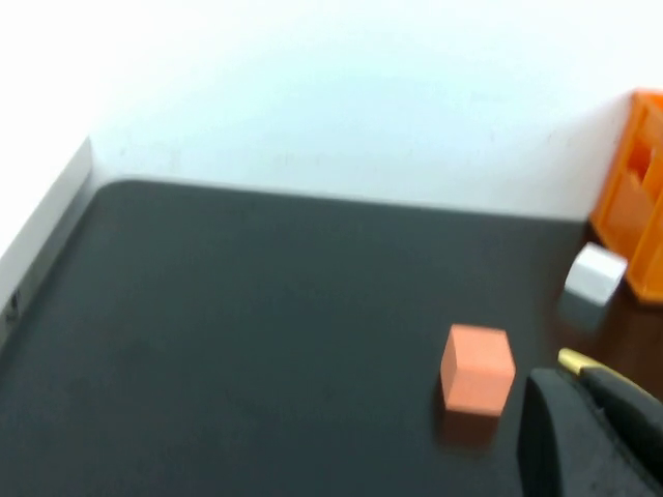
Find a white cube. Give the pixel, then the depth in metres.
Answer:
(595, 275), 0.522 metres

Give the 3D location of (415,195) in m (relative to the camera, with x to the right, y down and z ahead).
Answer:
(0.090, -0.064, 0.643)

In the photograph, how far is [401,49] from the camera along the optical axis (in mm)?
565

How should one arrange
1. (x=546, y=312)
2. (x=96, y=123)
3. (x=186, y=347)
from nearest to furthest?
(x=186, y=347) < (x=546, y=312) < (x=96, y=123)

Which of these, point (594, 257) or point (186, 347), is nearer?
point (186, 347)

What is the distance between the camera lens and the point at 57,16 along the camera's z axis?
559 mm

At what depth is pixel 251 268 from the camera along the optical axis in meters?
0.523

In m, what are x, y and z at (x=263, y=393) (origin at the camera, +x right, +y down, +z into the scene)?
(-0.042, 0.089, 0.405)

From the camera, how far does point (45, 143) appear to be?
614 mm

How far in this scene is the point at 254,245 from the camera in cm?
55.3

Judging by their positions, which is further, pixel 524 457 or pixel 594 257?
pixel 594 257

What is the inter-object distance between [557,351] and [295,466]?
22.5 centimetres

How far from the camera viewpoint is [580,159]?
618mm

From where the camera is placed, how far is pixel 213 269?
51.7cm

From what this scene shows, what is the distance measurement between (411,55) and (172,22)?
215 mm

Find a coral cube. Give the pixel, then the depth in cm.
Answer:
(478, 369), 39.0 cm

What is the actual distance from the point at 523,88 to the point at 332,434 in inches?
14.78

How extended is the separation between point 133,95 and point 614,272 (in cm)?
45.8

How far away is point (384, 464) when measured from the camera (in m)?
0.368
